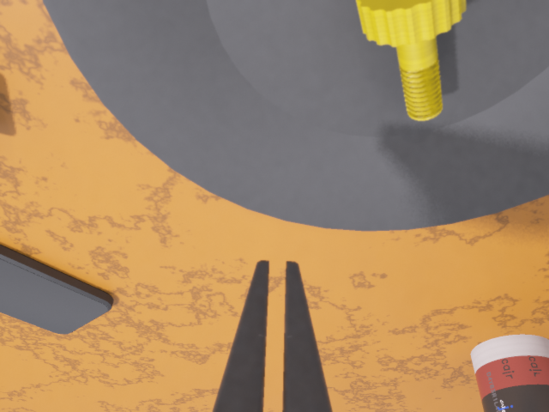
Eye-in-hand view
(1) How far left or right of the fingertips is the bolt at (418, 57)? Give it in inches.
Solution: right: 1.6 in
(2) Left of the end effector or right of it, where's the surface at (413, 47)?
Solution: right
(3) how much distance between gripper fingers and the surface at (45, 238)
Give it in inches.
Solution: 7.2 in
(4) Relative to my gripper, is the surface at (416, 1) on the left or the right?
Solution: right
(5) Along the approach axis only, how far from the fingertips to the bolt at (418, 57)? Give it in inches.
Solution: 2.1 in
